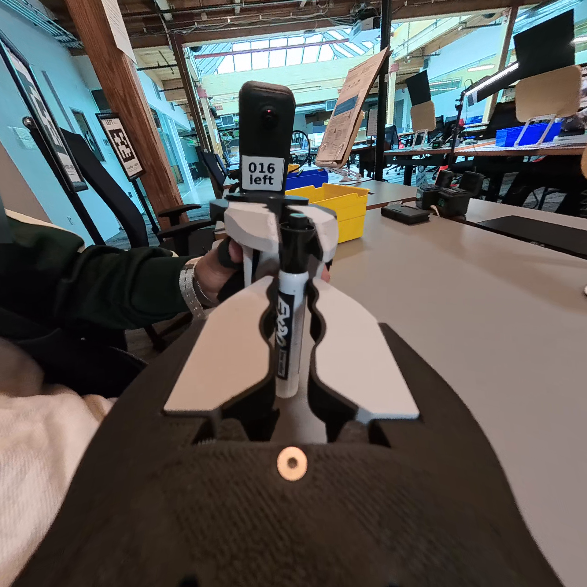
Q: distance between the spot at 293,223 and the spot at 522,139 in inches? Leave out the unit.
92.8
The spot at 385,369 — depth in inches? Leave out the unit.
3.0
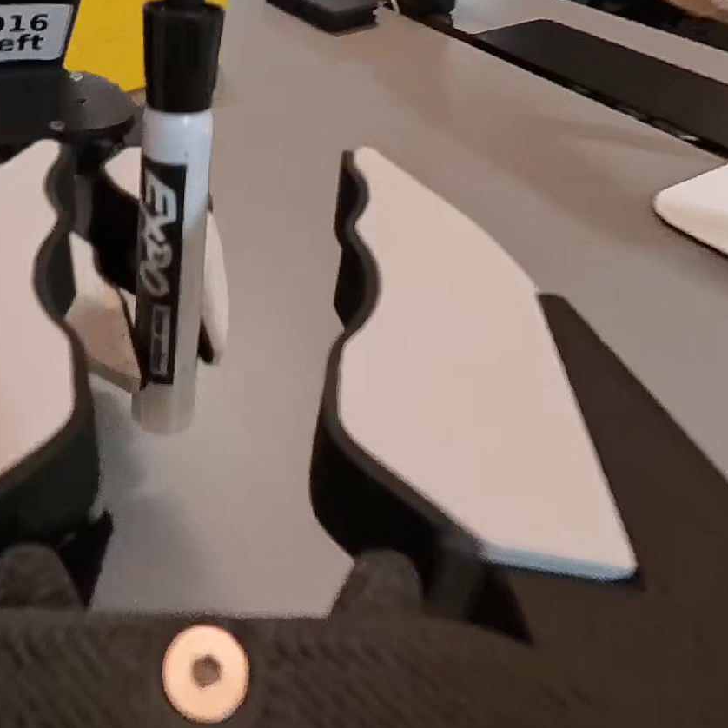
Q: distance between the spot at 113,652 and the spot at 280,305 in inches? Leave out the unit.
12.6
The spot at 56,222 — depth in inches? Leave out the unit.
3.7
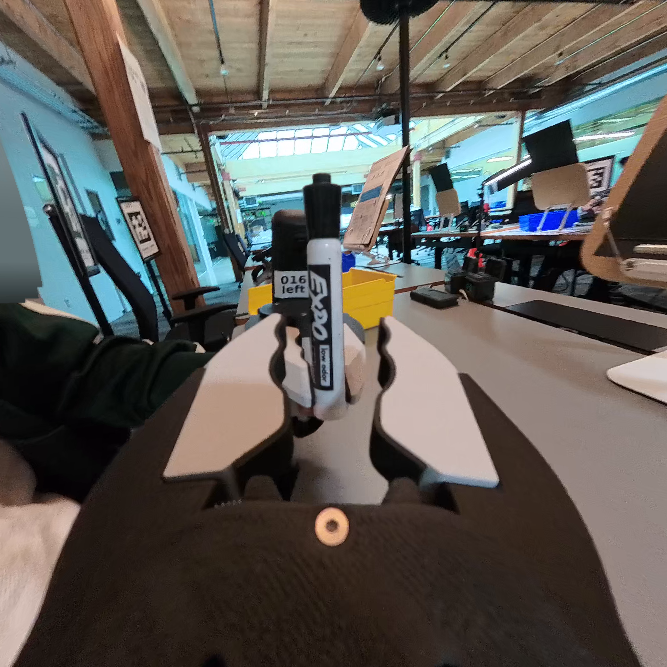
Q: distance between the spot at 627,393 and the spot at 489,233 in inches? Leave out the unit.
89.6
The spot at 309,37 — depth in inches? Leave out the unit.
155.5
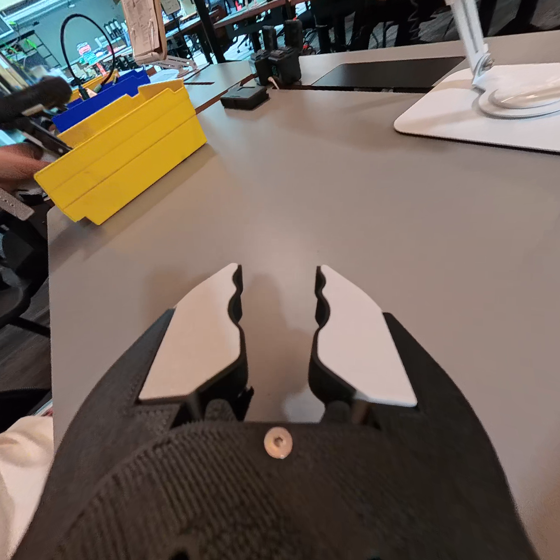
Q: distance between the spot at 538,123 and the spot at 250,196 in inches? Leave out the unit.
12.2
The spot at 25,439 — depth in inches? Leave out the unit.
9.5
